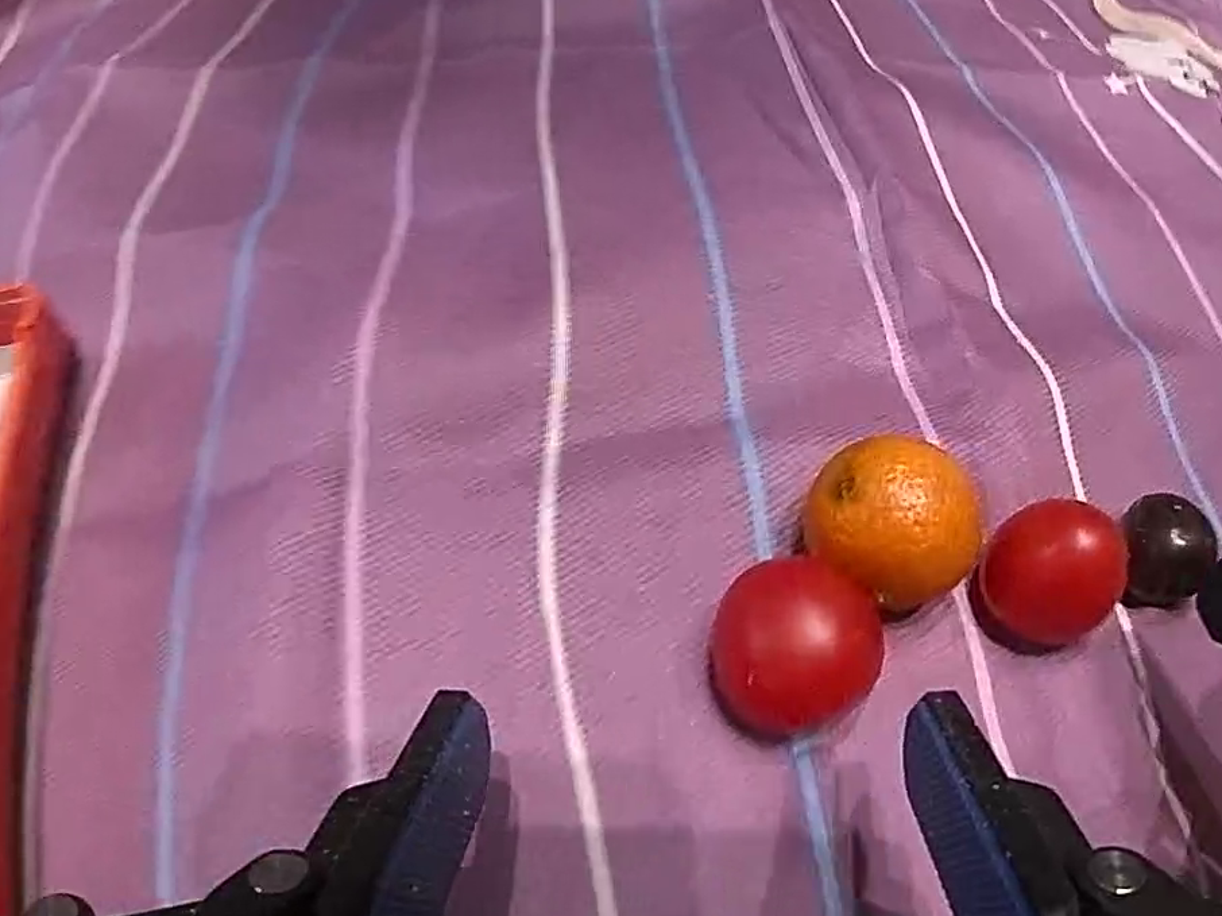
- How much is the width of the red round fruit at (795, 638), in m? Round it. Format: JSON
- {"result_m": 0.03}
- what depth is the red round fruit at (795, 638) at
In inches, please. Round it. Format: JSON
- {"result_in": 6}
